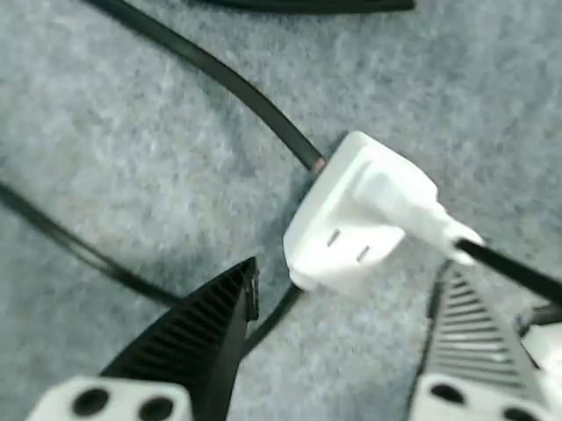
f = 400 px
1. What's the camera depth reading for the table located at 114,174 in m?
Approximately 0.138 m
2. I want to know how far the table located at 114,174 is from the white socket block located at 351,219. (in m)
Approximately 0.083 m
3. The spot at 338,84 — depth in m?
Approximately 0.128 m
4. the white socket block located at 351,219 vs the spot at 414,303, which is further away
The spot at 414,303
